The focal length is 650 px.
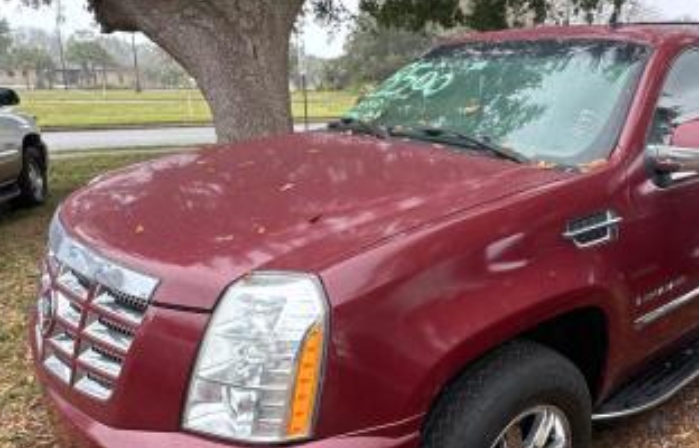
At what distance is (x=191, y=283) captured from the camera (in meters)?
1.70

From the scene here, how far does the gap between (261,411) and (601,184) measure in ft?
4.28

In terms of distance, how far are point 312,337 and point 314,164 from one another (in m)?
1.03

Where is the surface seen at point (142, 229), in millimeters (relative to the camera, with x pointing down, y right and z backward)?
(17, -576, -2019)

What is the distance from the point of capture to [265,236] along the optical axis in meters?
1.82

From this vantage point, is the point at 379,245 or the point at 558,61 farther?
the point at 558,61

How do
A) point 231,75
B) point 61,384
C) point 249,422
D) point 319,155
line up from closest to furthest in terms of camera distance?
point 249,422 < point 61,384 < point 319,155 < point 231,75

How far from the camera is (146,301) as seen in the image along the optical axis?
1768 millimetres

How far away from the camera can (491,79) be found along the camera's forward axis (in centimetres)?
291

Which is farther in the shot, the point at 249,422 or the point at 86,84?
the point at 86,84

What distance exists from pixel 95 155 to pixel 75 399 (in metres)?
14.0

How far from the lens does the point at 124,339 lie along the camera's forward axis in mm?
1827

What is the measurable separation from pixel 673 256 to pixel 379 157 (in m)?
1.22

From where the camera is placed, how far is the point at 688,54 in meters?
2.68

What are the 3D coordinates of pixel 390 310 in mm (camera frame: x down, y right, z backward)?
(216, 112, -1641)

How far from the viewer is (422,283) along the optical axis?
5.52ft

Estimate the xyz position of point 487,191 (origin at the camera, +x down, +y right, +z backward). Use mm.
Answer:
(-100, 429, -1965)

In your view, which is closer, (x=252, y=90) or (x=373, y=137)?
(x=373, y=137)

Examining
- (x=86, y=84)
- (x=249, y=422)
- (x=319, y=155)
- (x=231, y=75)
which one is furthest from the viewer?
(x=86, y=84)

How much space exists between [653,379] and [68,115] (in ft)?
130

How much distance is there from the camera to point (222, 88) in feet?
24.8

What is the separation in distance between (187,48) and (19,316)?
3735 mm

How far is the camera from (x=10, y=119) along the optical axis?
766cm
